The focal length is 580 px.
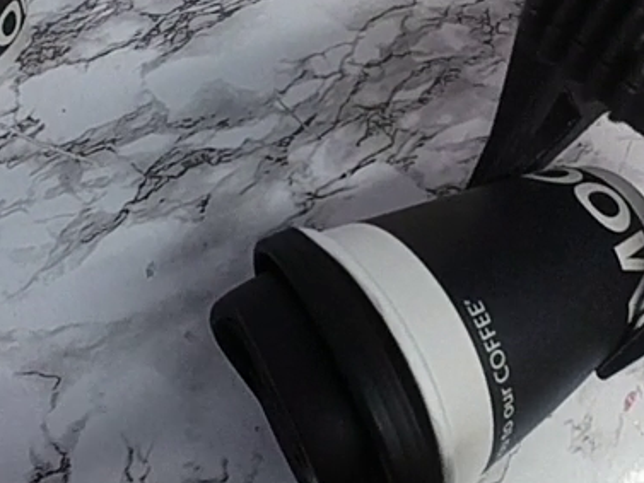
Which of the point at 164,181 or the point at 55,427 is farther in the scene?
the point at 164,181

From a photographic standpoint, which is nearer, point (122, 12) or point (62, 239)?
point (62, 239)

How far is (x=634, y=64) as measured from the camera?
0.07 meters

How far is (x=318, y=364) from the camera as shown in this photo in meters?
0.12

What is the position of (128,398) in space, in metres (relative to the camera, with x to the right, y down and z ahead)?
(-0.066, 0.053, 0.184)

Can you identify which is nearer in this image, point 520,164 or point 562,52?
point 562,52

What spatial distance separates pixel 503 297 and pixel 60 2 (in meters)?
0.24

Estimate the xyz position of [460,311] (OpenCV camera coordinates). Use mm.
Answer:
(29, 15, 120)

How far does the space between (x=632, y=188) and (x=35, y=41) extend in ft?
0.83

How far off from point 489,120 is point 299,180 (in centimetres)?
9.0

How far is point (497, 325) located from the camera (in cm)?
12.2

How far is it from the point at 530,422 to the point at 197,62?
19.3 centimetres

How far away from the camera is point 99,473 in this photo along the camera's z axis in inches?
6.82

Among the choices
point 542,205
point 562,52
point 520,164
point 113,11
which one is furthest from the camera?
point 113,11

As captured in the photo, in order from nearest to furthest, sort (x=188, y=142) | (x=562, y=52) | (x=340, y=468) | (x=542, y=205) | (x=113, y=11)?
(x=562, y=52)
(x=340, y=468)
(x=542, y=205)
(x=188, y=142)
(x=113, y=11)

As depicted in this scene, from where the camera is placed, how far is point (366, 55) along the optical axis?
9.76 inches

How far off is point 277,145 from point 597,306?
13.6 cm

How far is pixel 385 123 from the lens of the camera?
0.772ft

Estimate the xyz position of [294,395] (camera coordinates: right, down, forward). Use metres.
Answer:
(-0.006, 0.031, 0.114)

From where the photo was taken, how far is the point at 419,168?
22.9cm

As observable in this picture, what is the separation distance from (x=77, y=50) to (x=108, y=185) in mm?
73

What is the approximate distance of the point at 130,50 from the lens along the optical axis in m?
0.24

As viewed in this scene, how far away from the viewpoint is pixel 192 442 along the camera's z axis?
0.594ft
